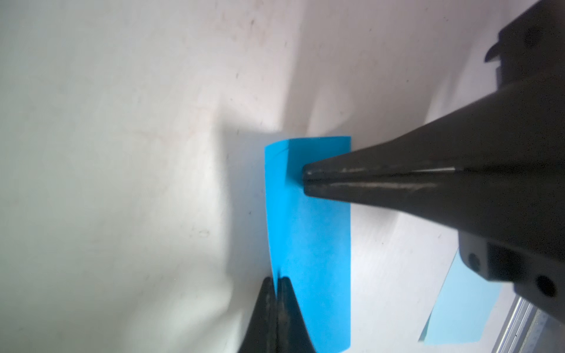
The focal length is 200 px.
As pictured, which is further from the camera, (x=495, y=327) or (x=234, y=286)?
(x=495, y=327)

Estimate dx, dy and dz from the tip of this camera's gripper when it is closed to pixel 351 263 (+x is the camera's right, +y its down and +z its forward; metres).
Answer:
(0.043, -0.001, 0.022)

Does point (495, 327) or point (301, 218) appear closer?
point (301, 218)

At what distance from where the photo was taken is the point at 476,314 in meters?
0.200

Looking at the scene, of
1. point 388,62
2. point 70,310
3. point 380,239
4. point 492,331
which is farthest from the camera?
point 492,331

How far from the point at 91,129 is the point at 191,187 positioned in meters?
0.033

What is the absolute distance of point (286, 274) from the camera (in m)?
0.099

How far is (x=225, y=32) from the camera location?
0.221 feet

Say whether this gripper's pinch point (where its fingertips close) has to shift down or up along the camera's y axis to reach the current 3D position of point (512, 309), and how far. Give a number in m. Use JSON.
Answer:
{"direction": "down", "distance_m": 0.105}

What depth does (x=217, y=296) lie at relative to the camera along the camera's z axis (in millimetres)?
88

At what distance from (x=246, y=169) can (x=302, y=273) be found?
0.198ft

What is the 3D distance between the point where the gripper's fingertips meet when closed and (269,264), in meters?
0.011

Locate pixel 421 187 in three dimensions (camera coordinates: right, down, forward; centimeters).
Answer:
(4.7, 0.4, 6.5)

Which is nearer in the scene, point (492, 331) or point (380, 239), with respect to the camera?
point (380, 239)

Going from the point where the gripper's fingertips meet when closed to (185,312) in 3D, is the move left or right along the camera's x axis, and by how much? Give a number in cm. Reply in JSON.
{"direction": "left", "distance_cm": 4.0}

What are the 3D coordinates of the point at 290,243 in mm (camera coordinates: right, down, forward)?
(6, 32, 97)

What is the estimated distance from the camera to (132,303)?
74 mm

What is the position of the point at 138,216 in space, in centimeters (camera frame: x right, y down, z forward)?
(-4.9, 1.4, 6.9)

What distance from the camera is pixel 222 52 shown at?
68 millimetres

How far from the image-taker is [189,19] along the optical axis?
0.063 m

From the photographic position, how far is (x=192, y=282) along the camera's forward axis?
0.082 m

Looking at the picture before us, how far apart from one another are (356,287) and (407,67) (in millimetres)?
121

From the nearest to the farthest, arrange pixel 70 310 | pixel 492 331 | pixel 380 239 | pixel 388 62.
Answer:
pixel 70 310 < pixel 388 62 < pixel 380 239 < pixel 492 331

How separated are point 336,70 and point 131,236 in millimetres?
101

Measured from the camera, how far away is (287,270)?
99 mm

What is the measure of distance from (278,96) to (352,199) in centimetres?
4.8
